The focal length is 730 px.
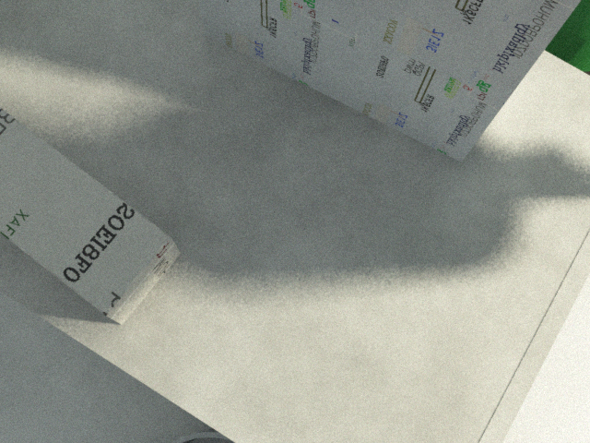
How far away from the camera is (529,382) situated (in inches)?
13.97

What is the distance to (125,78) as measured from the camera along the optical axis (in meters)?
0.391

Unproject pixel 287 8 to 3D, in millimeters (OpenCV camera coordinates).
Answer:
(-4, -96, 328)

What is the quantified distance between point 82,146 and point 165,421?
24.3cm

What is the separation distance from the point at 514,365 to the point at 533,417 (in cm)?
21.3

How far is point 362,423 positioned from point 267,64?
19.2cm

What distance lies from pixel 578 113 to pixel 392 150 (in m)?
0.106

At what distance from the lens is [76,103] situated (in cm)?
38.7

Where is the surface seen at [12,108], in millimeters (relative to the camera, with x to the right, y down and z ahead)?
(-148, -59, 385)

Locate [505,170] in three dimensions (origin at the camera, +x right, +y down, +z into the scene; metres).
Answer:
(0.112, -0.027, 0.383)

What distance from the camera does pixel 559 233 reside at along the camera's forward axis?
1.230 feet

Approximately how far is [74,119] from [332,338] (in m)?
0.176

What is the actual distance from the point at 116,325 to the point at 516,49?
0.224 meters

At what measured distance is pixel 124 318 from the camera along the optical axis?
13.95 inches

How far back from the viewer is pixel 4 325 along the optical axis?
0.552 meters

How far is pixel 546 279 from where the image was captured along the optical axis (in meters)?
0.369

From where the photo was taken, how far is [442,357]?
0.357 metres

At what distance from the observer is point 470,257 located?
371 mm
